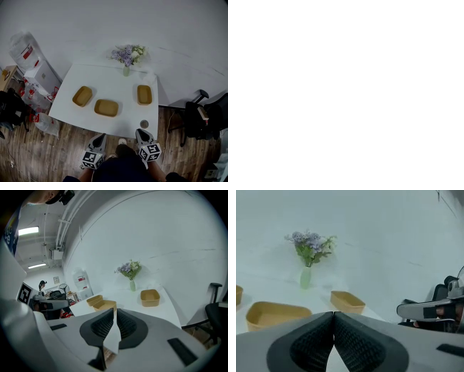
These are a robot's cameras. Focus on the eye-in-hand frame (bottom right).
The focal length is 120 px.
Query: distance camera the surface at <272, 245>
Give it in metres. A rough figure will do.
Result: 0.55 metres.
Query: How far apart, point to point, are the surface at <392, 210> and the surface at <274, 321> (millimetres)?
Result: 1117 millimetres.
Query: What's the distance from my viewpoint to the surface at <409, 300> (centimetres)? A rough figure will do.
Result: 131 centimetres.
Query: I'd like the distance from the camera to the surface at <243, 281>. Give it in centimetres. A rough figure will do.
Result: 43 centimetres.
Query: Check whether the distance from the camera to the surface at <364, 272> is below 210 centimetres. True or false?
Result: True.
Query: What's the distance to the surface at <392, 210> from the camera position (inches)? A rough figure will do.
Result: 35 inches.
